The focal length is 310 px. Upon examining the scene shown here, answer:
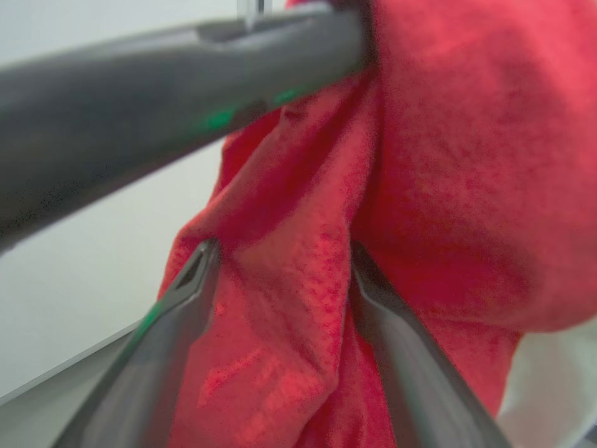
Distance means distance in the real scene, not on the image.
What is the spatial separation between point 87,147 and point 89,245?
1.869ft

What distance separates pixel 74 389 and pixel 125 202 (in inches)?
15.91

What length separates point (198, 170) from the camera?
2.078 ft

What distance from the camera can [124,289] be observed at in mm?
590

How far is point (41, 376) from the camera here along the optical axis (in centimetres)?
51.3

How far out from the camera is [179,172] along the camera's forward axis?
0.592m

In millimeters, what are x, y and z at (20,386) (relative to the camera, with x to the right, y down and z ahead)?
(-502, 297, 492)

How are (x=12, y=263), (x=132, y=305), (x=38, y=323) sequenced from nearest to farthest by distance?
(x=12, y=263) < (x=38, y=323) < (x=132, y=305)

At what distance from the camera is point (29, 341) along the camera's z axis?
0.474 m

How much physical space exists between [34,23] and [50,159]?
50.1 centimetres

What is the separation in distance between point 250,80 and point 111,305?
0.665 meters

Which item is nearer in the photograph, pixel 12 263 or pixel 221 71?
pixel 221 71

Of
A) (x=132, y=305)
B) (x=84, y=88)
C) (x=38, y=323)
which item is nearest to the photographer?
(x=84, y=88)

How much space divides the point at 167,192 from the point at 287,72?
23.25 inches

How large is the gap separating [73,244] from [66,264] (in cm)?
3.7

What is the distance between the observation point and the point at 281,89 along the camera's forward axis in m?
0.065

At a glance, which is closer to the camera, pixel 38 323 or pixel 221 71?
pixel 221 71

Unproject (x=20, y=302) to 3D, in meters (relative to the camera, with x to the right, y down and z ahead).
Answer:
(-0.447, 0.126, 0.442)

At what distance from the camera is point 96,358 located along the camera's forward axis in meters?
0.614

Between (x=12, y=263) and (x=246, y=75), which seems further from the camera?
(x=12, y=263)

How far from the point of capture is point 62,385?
564 millimetres

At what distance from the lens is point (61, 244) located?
0.465 meters

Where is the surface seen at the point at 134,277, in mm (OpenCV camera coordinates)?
(-338, 110, 599)
